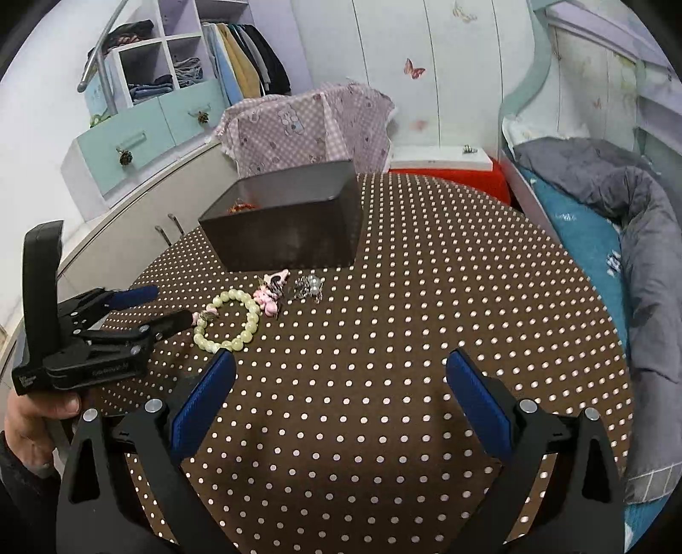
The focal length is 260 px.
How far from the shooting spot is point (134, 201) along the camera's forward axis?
603 mm

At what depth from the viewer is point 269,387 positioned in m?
0.16

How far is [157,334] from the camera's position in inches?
6.16

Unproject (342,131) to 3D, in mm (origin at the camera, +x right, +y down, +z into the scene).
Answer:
(8, -521, 834)

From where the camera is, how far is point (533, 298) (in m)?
0.16

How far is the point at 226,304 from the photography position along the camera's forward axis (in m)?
0.23

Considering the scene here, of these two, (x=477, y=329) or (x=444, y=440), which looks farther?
(x=477, y=329)

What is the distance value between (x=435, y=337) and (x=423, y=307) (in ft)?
0.10

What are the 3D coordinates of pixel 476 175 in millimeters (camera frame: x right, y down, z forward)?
(687, -515, 1121)

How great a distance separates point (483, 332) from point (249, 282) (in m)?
0.21

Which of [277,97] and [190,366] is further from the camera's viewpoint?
[277,97]

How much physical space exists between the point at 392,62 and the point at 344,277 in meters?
1.52

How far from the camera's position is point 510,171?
1085mm

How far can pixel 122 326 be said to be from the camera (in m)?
0.24

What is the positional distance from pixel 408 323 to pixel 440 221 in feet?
0.43

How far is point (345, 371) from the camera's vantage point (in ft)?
0.53

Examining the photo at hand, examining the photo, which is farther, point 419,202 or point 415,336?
point 419,202

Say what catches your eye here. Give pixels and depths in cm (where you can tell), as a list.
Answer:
- grey duvet (631, 222)
- red box (450, 174): 117.3 cm
- bracelet (228, 320)
